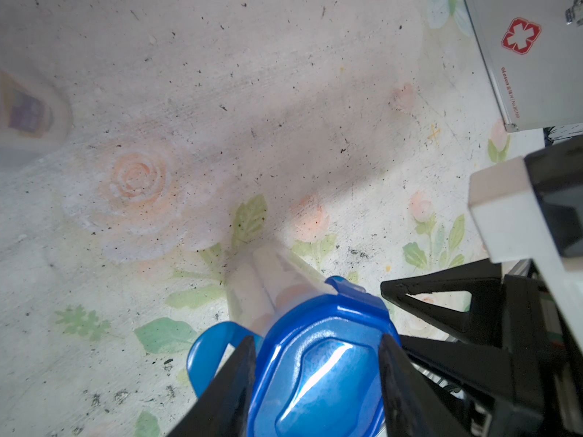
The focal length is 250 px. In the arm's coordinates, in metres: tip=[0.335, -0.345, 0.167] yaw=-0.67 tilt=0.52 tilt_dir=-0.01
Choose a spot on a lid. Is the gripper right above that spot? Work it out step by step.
Lid: at (319, 370)
Spot straight below the gripper: (313, 338)
Error right in the picture ≈ 0.002 m
Error up in the picture ≈ -0.016 m
Picture right, in the arm's axes = (cos(yaw), sin(yaw)) = (cos(-0.67), sin(-0.67)) = (0.784, -0.621)
Picture up, in the arm's axes = (-sin(yaw), cos(yaw)) = (0.621, 0.784)
Move = error right · picture right + error up · picture up = 0.002 · (0.784, -0.621) + (-0.016) · (0.621, 0.784) = (-0.008, -0.014) m
Goal = tip + move = (0.335, -0.345) + (-0.008, -0.014) = (0.327, -0.359) m
Length of the move = √((-0.008)² + (-0.014)²) = 0.016 m
Lined up (within 0.02 m)? 0.016 < 0.02, so yes
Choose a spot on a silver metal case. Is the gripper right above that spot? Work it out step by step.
Silver metal case: at (553, 65)
Spot straight below the gripper: (313, 338)
Error right in the picture ≈ 0.351 m
Error up in the picture ≈ 0.179 m
Picture right, in the arm's axes = (cos(yaw), sin(yaw)) = (cos(-0.67), sin(-0.67)) = (0.784, -0.621)
Picture up, in the arm's axes = (-sin(yaw), cos(yaw)) = (0.621, 0.784)
Move = error right · picture right + error up · picture up = 0.351 · (0.784, -0.621) + 0.179 · (0.621, 0.784) = (0.386, -0.078) m
Goal = tip + move = (0.335, -0.345) + (0.386, -0.078) = (0.721, -0.423) m
Length of the move = √(0.386² + (-0.078)²) = 0.394 m
Lined up (within 0.02 m)? 0.394 ≥ 0.02, so no
